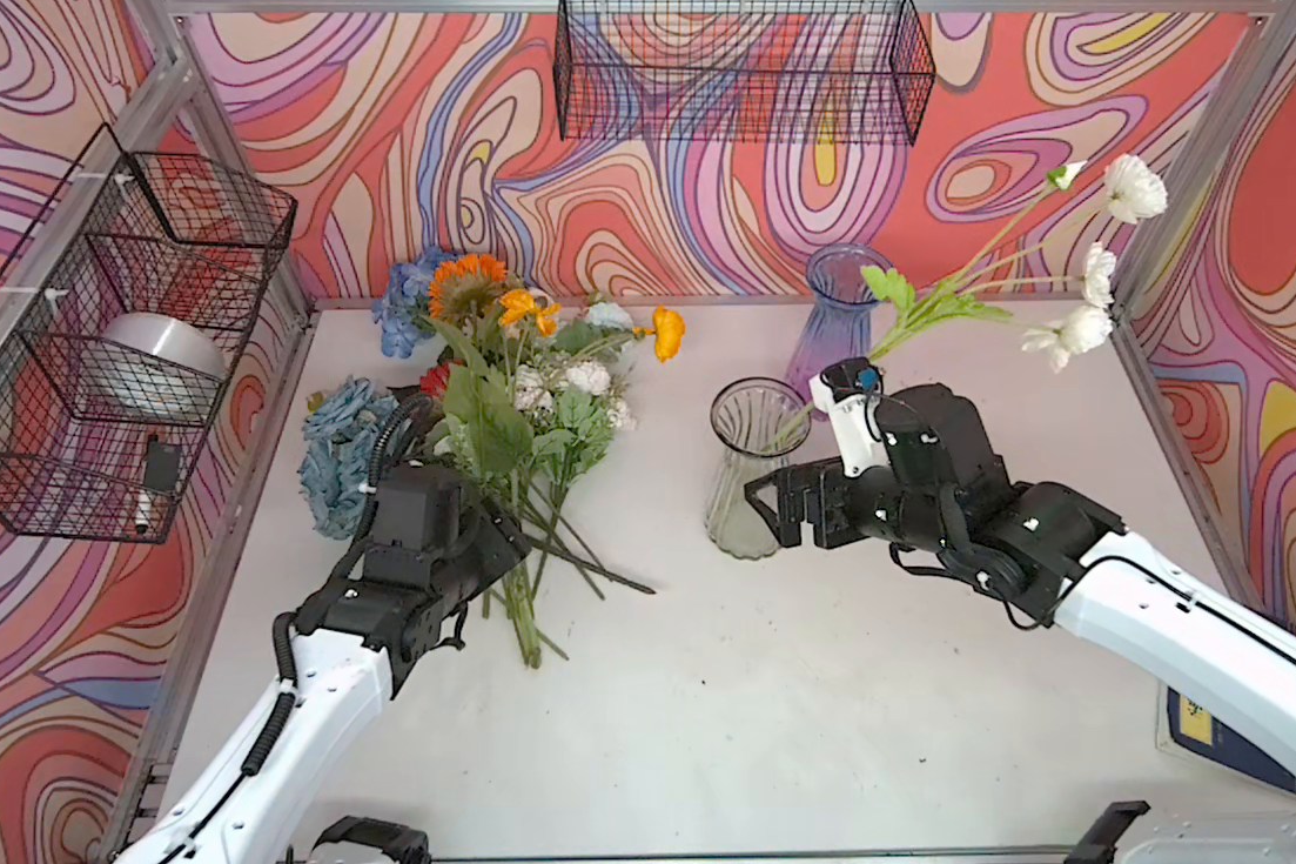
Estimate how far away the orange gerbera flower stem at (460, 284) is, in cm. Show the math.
Endpoints: (430, 314), (490, 253)
Real size ≈ 10.2 cm
Apparent size = sqrt((490 - 430)^2 + (314 - 253)^2) = 86 px
Focal length ≈ 860 px
Distance from the camera = focal length * real size / apparent size = 860 * 10.2 / 86 = 102.0 cm
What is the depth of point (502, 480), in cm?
97.2
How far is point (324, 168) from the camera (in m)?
1.110
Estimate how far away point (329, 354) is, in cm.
118.0
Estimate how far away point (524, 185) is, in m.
1.138
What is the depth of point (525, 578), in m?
0.955
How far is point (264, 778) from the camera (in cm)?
46.5
